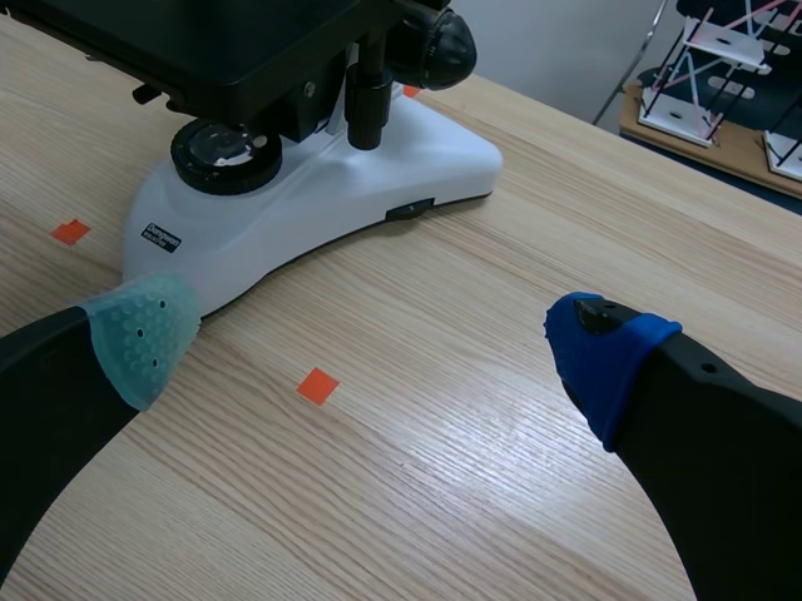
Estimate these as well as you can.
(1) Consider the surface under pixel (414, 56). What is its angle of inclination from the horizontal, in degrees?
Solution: Roughly 76 degrees
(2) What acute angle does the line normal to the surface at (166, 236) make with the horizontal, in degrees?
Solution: Roughly 72 degrees
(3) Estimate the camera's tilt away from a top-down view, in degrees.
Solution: Roughly 34 degrees
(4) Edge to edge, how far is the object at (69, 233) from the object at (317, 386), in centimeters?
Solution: Roughly 19.6 cm
